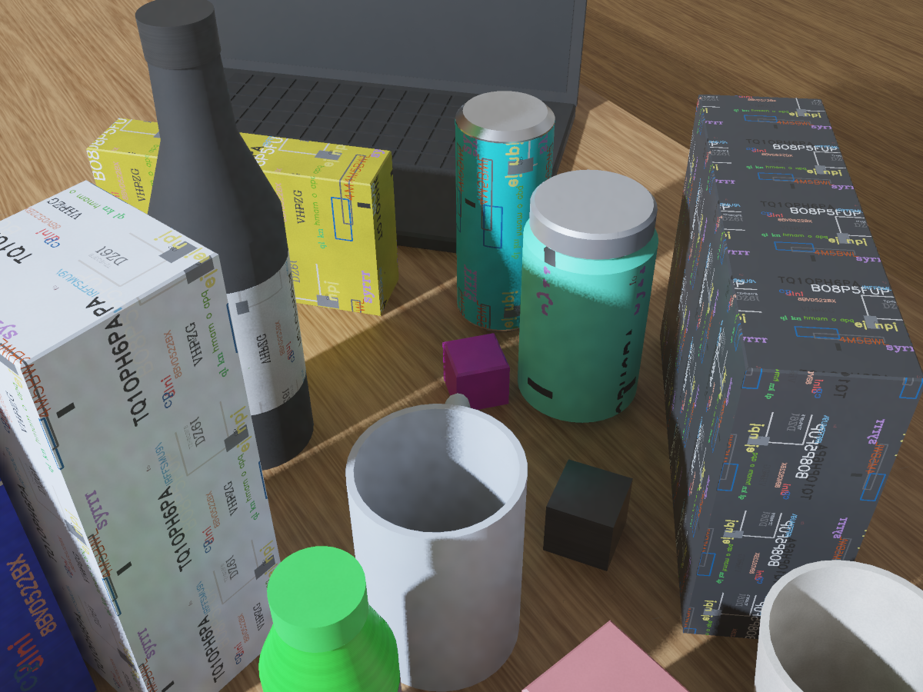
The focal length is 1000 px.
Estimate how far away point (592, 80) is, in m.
2.269
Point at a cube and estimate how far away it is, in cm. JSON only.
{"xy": [587, 514], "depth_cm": 45.2}
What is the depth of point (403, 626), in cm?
39.5
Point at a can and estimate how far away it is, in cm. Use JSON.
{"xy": [497, 200], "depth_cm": 53.5}
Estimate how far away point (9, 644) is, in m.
0.368
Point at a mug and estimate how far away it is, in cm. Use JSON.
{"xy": [447, 573], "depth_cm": 36.8}
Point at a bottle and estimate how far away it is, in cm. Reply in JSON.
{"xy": [227, 216], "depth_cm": 42.3}
